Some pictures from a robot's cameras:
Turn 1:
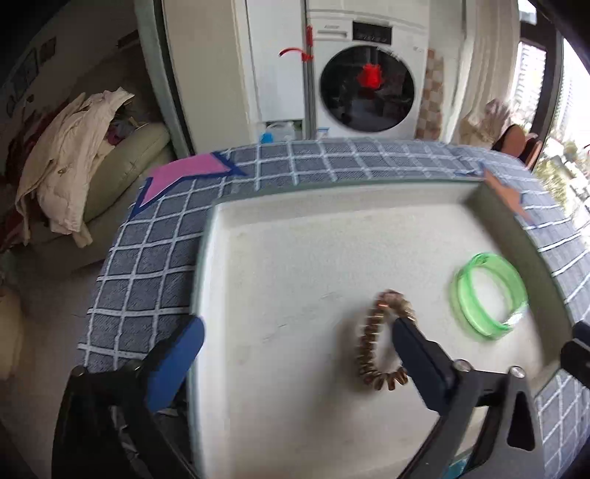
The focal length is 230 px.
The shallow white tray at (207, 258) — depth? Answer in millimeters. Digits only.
148
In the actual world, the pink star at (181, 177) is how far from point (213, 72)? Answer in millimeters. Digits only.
636
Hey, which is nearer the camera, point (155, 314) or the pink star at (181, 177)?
point (155, 314)
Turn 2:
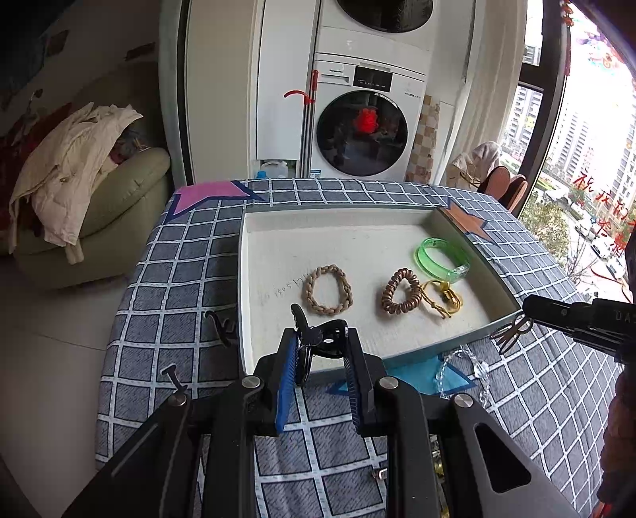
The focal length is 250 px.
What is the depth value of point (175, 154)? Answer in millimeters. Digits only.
829
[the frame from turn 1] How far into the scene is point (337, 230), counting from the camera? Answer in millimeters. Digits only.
190
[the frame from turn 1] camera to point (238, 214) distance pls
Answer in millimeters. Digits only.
188
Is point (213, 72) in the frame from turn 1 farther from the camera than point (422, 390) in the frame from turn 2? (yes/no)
yes
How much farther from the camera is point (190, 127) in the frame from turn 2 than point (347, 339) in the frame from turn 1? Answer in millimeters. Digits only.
620
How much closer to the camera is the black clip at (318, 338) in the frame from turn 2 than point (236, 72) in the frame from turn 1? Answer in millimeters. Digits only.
478
